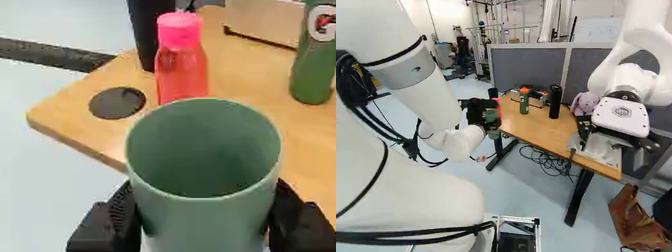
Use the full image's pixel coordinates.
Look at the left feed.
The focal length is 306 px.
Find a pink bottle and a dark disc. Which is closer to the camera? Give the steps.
Pink bottle: at (181, 63), depth ≈ 34.9 cm
Dark disc: at (118, 103), depth ≈ 49.9 cm
Comparison: 34.9 < 49.9
Closer: pink bottle
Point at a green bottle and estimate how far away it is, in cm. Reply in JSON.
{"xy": [326, 36], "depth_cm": 42.5}
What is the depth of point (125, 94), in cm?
51.9
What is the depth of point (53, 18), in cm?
249.8
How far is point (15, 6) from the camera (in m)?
2.733
